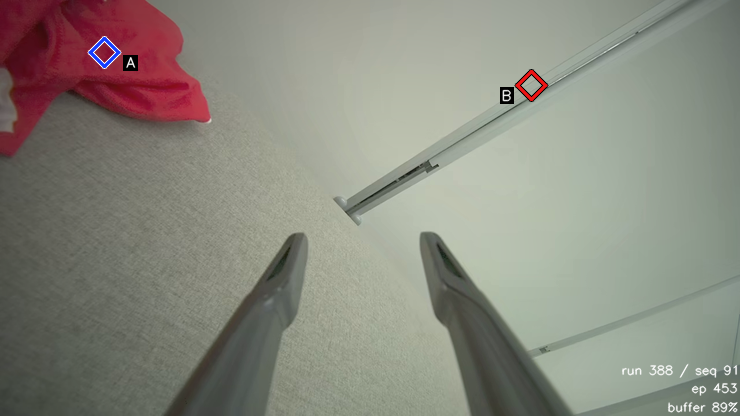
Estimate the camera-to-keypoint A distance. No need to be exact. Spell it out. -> seventeen centimetres
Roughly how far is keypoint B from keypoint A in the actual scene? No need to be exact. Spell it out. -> seventy-five centimetres
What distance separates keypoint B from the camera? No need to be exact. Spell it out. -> sixty-four centimetres
